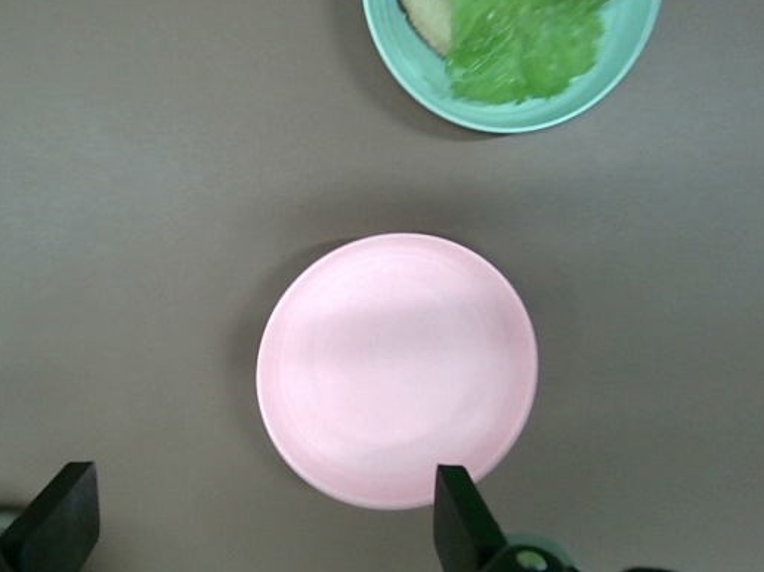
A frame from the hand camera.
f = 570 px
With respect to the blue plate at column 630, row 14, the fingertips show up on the left side of the frame.
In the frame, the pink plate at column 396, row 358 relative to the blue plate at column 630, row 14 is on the left.
